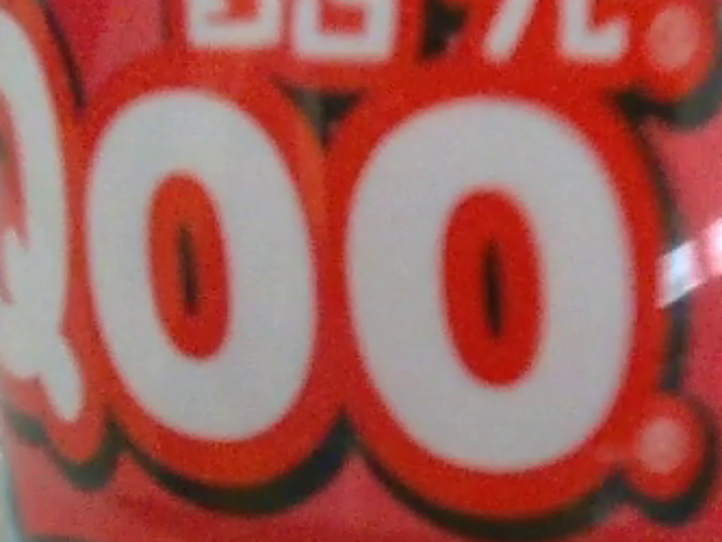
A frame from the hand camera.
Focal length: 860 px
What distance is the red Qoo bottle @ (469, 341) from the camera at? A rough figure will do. 2 inches
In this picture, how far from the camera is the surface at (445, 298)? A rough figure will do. 2 inches
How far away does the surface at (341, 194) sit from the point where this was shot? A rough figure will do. 2 inches
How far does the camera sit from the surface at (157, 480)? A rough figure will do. 2 inches
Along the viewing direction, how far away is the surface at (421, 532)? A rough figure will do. 2 inches
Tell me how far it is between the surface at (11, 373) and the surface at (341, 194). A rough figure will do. 1 inch
